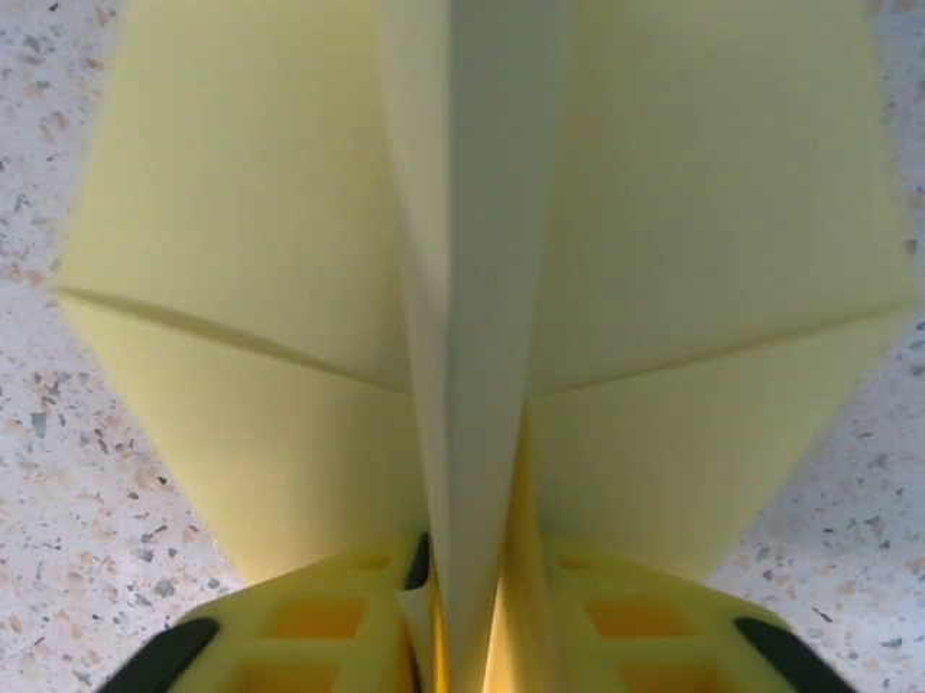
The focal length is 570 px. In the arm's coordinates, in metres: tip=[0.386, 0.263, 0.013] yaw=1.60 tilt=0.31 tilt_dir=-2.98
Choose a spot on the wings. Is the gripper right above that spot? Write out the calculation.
Wings: pixel (694, 217)
Where the gripper would land: (473, 562)
Gap right in the image ≈ 0.033 m
Gap up in the image ≈ 0.054 m
Image right, in the arm's axes = (cos(yaw), sin(yaw)) = (cos(1.60), sin(1.60)) = (-0.029, 1.000)
Image up, in the arm's axes = (-sin(yaw), cos(yaw)) = (-1.000, -0.029)
Move = gap right × image right + gap up × image up = 0.033 × (-0.029, 1.000) + 0.054 × (-1.000, -0.029) = (-0.055, 0.031) m
New position = tip + move = (0.386, 0.263) + (-0.055, 0.031) = (0.331, 0.294) m
Distance to move = √((-0.055)² + 0.031²) = 0.063 m
Lined up (within 0.02 m)? 0.063 ≥ 0.02, so no
